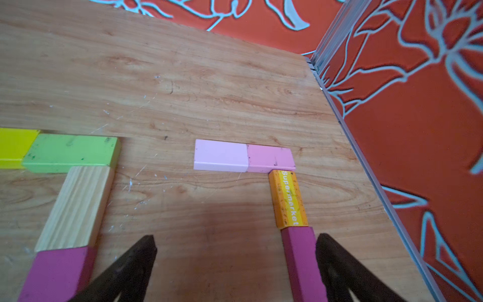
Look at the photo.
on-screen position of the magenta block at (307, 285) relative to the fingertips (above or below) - below
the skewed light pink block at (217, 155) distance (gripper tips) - 10.4 cm
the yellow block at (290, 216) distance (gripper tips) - 9.3 cm
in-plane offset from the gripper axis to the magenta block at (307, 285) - right by 5.8 cm and down by 6.9 cm
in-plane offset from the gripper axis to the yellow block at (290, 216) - right by 5.3 cm and down by 4.5 cm
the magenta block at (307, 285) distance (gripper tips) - 9.1 cm
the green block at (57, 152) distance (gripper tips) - 17.5 cm
